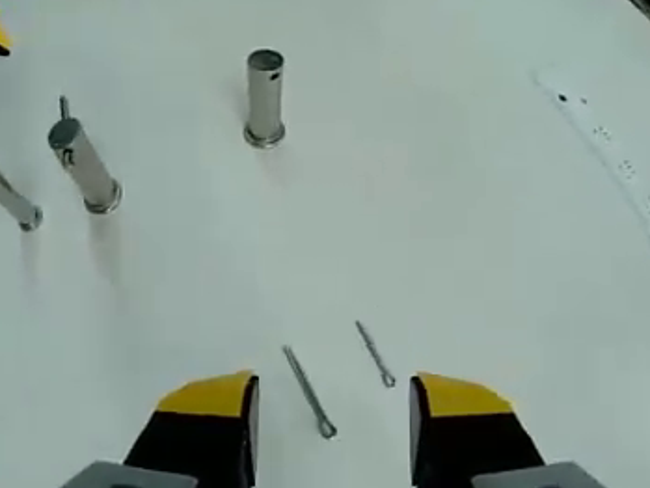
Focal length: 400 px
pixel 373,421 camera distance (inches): 7.3
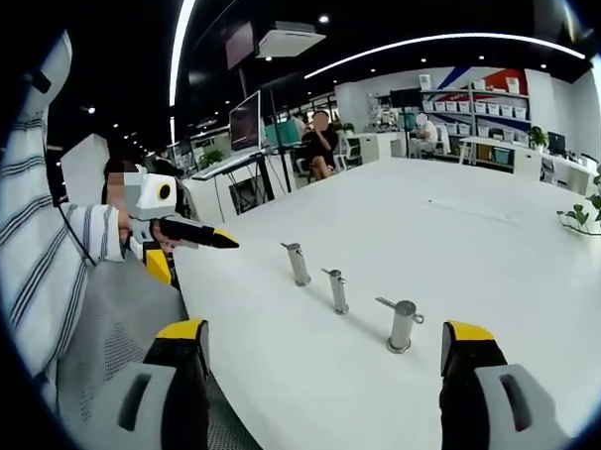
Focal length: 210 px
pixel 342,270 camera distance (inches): 12.6
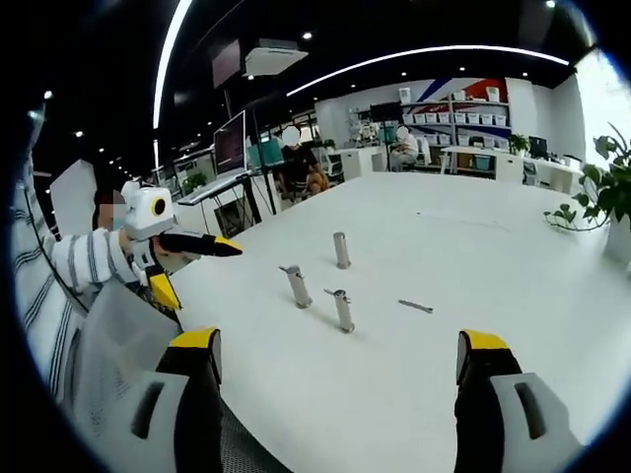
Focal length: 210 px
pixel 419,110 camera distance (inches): 164.2
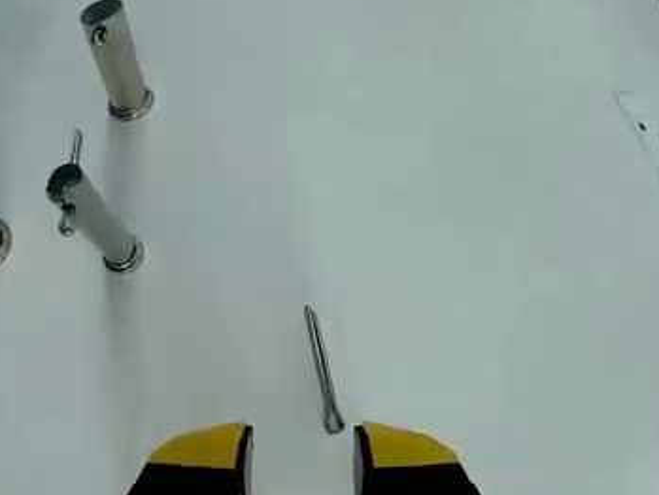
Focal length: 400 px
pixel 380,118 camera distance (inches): 8.1
